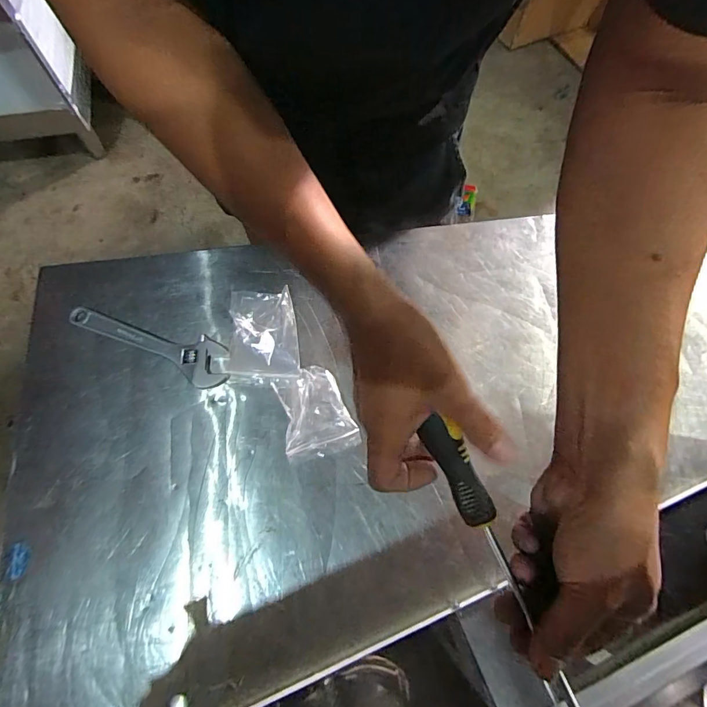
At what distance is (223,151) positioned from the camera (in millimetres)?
245

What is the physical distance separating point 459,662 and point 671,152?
21.05 inches

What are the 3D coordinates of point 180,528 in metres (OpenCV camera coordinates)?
(-0.168, 0.166, 0.403)

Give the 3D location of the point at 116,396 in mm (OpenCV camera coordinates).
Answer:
(-251, 44, 423)

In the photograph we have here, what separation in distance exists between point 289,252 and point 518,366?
12.80 inches

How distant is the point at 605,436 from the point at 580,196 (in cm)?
16.0

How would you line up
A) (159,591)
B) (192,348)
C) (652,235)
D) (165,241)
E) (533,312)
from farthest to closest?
(165,241) → (533,312) → (192,348) → (159,591) → (652,235)

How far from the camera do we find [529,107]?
1647 mm

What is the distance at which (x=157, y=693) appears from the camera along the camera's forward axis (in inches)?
14.36

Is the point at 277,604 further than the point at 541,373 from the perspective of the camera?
No

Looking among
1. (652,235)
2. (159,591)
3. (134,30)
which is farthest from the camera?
(159,591)

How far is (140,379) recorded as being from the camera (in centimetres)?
43.1

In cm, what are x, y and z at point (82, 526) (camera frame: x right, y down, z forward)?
(-26.0, 16.3, 39.2)

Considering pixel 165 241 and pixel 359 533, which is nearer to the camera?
pixel 359 533

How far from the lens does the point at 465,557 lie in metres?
0.419

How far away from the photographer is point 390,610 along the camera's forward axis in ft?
1.302

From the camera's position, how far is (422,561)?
416mm

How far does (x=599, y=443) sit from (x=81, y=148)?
172.6 cm

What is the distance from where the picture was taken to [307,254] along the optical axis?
0.863 feet

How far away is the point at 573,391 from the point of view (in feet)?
0.950

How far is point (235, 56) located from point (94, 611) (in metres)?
0.478

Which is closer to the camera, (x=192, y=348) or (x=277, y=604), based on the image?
(x=277, y=604)

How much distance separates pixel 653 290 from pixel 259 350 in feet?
1.116
